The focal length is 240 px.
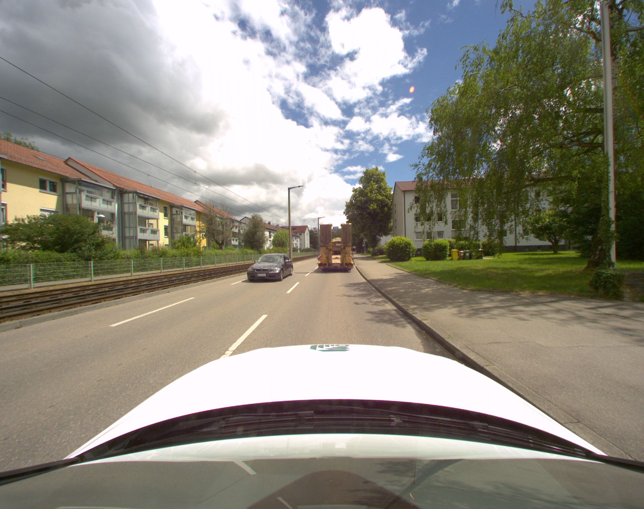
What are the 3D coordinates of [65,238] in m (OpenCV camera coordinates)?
(-15.64, -0.83, 14.43)

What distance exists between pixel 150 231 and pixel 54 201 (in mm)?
8056

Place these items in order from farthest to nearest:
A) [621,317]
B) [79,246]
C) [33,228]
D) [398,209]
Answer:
[398,209] > [79,246] > [33,228] > [621,317]

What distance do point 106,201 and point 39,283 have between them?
17.3m

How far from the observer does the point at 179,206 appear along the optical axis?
3411 centimetres

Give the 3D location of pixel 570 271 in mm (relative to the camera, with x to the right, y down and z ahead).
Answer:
(10193, 759, 10050)

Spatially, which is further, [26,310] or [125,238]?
[125,238]

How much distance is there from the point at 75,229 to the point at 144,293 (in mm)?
10109

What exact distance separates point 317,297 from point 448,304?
3.83 metres

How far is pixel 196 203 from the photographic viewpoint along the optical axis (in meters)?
47.8

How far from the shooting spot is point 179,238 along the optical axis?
93.7 ft

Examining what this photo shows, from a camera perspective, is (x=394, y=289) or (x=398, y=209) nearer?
(x=394, y=289)

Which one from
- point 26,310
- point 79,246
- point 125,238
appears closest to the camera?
point 26,310

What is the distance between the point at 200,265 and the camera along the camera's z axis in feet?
76.9

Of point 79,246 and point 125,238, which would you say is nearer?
point 79,246

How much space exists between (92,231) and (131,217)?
12.2 meters

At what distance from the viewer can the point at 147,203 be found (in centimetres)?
3015

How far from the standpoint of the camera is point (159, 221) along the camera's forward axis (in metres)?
32.3

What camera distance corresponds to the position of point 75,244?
14.9 m

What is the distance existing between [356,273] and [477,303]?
976 centimetres

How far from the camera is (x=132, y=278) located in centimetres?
1447

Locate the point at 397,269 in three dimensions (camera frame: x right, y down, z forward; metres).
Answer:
(4.73, 1.07, 15.95)

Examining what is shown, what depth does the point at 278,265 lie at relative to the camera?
12.7 metres
